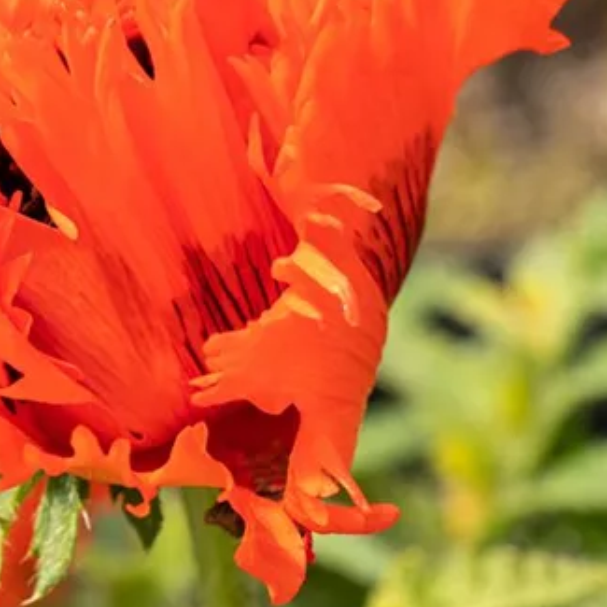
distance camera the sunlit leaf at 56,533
37.6 cm
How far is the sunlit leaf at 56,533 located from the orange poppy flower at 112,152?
4.4 cm
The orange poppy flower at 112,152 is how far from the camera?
37.3 cm
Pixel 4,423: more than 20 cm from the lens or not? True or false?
True
